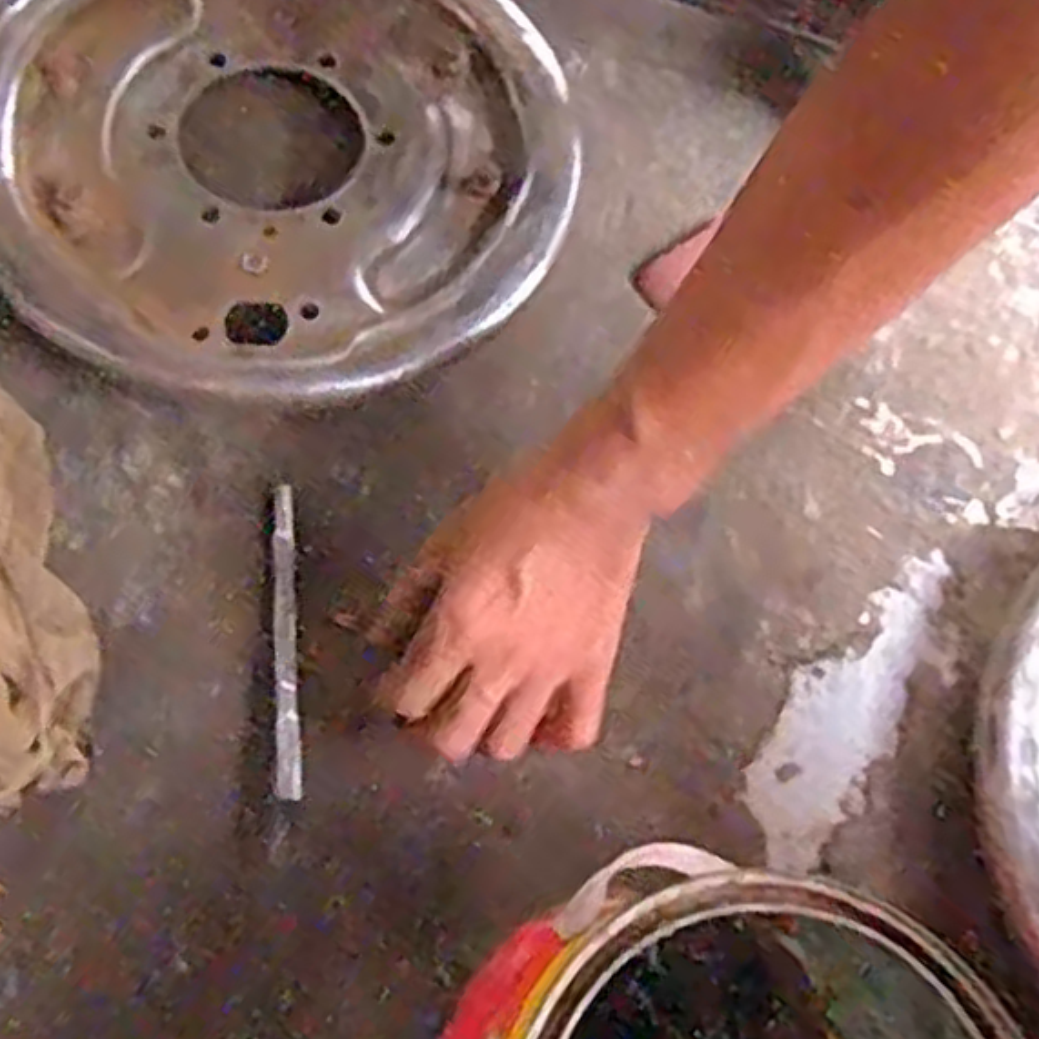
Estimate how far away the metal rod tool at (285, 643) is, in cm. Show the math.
Edge pixels: (283, 482), (287, 802)
True span across the view ~ 14.0 cm
Apparent span = sqrt((287 - 283)**2 + (802 - 482)**2) = 320 px
Focal length ~ 1150 px
Depth = focal length * true span / apparent span = 1150 * 14.0 / 320 = 50.3 cm
